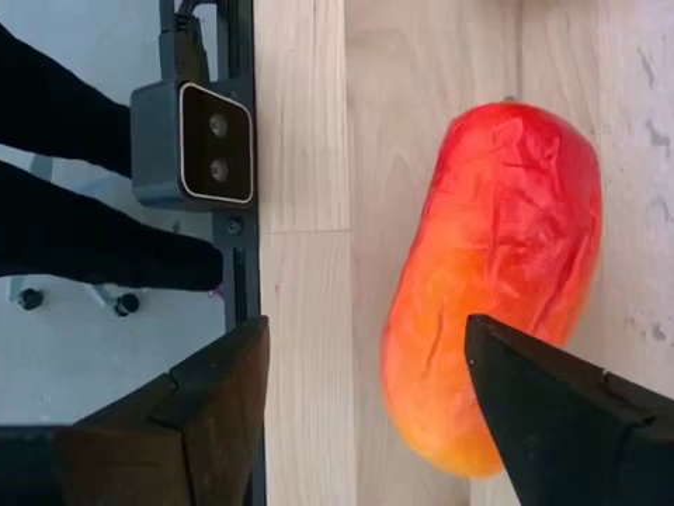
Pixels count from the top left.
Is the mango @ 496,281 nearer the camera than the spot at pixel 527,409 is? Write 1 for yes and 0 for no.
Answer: 0
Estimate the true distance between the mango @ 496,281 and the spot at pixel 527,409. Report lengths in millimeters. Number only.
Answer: 53
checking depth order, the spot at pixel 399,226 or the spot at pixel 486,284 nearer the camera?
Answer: spot at pixel 486,284
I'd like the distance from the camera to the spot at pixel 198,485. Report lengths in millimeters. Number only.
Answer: 62
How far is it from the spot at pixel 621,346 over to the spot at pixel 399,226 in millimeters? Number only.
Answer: 89
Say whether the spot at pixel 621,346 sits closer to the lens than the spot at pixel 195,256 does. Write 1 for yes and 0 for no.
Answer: 1
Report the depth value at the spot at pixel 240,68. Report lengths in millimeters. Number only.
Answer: 209
